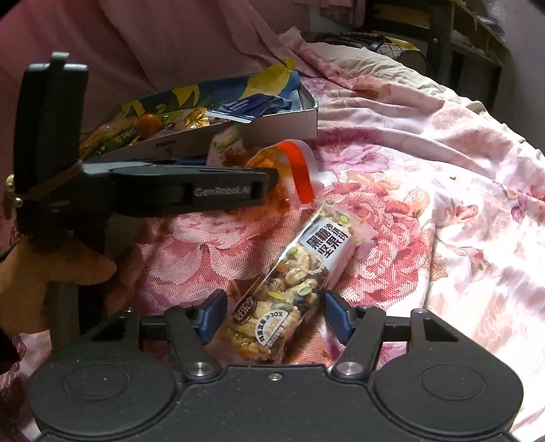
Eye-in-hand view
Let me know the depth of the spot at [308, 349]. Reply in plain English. Depth: 5.7 inches.
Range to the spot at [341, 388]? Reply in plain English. 1.9 inches, roughly.
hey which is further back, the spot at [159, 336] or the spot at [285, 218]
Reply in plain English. It's the spot at [285, 218].
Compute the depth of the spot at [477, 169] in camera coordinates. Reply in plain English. 9.7 inches, roughly.
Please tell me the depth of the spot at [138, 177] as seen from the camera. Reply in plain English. About 3.7 inches from the camera.
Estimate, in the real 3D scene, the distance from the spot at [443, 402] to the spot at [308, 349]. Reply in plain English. approx 4.5 inches
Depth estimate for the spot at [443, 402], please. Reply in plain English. 1.5 inches, roughly.
